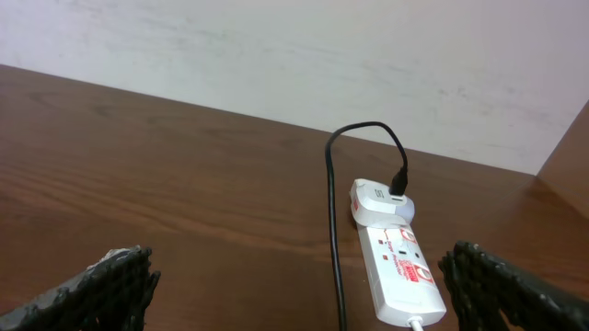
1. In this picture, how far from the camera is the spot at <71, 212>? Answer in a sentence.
I'd estimate 31cm.
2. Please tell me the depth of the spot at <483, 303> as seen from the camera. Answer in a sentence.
It's 8cm away.
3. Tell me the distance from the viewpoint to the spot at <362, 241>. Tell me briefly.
35cm from the camera.
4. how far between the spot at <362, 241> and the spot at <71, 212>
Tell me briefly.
32cm or so.
